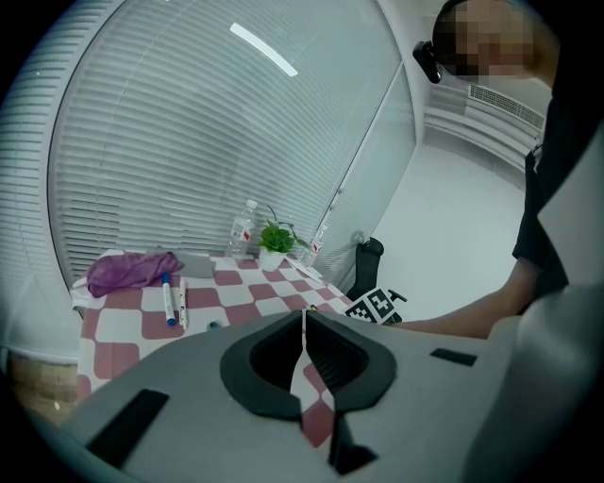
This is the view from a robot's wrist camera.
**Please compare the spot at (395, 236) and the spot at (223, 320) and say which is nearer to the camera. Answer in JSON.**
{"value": "spot at (223, 320)"}

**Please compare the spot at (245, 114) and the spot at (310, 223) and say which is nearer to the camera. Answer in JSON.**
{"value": "spot at (245, 114)"}

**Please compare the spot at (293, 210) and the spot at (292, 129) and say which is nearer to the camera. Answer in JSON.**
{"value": "spot at (292, 129)"}

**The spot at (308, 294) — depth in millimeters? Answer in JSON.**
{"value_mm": 510}

